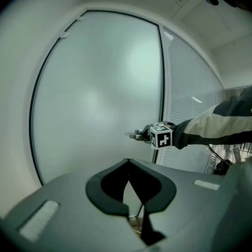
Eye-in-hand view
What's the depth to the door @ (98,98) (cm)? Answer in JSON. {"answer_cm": 36.7}
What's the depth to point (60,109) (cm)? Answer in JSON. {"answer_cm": 32.2}
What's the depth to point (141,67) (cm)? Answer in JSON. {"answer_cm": 40.6}
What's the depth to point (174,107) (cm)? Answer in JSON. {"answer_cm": 47.0}
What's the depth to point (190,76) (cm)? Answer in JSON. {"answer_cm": 50.9}
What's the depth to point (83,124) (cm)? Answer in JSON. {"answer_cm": 35.9}
